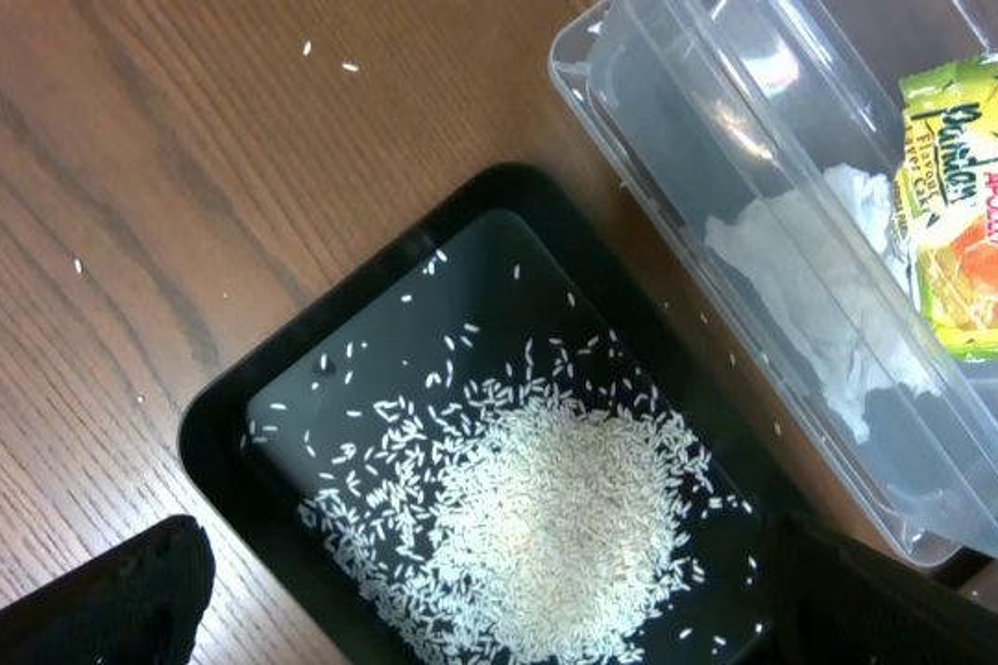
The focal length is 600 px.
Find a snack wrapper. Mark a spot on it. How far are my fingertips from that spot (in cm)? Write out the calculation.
Where the fingertips would meet: pixel (473, 546), depth ≈ 9.5 cm
Snack wrapper: pixel (974, 185), depth ≈ 25.4 cm
Ahead = object depth - fingertip depth = 25.4 - 9.5 = 15.9 cm
Right of the fingertips ≈ 21.3 cm
Down from the fingertips ≈ -9.8 cm
Total distance = sqrt(ahead^2 + right^2 + down^2) = sqrt(15.9^2 + 21.3^2 + (-9.8)^2) = 28.3 cm
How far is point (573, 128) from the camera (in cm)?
29.4
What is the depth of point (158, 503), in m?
0.264
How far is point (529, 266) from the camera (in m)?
0.286
